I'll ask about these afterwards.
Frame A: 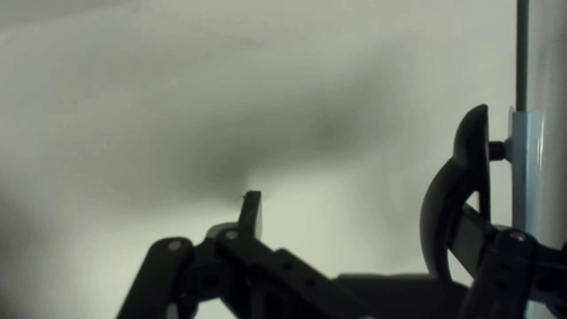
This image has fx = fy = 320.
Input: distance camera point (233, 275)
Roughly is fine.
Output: 116 mm.
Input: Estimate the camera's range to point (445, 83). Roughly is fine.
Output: Around 196 mm.
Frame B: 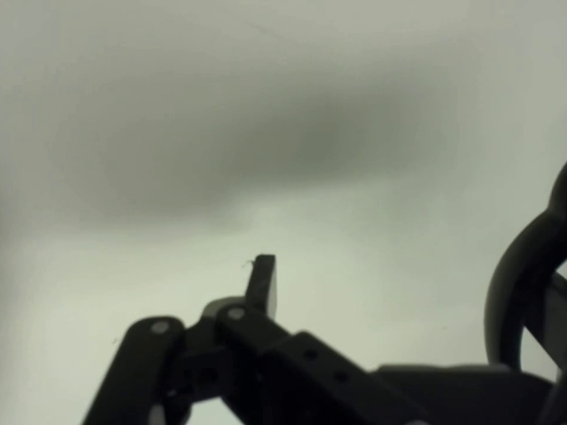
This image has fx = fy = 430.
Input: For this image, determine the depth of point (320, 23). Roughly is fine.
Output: Estimated at 187 mm.
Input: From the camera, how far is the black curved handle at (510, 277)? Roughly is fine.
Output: It's about 152 mm away.
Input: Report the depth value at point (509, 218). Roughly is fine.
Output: I'd say 235 mm.
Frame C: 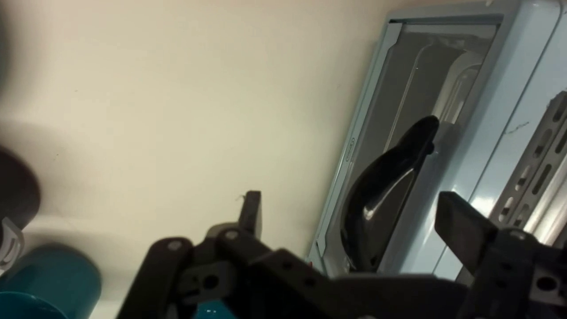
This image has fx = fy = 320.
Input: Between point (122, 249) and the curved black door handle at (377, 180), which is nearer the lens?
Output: The curved black door handle at (377, 180) is the nearer one.
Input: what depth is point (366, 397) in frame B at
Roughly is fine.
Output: 77 mm from the camera.
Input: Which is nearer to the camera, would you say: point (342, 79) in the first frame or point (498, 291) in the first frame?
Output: Point (498, 291) in the first frame sits closer.
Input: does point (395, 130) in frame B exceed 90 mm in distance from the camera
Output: Yes.
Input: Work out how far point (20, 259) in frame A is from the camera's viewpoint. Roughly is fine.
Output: 150 mm, roughly.
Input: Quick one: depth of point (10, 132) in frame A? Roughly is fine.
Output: 138 mm.
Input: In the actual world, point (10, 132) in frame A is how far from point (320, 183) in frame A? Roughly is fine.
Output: About 147 mm, straight-line.
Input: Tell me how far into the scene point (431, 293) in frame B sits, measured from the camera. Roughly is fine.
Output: About 234 mm from the camera.
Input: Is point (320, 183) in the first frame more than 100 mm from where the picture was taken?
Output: Yes.
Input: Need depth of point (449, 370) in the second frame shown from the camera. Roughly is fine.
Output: Close to 94 mm.
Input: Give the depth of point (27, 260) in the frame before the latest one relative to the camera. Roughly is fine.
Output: 184 mm.
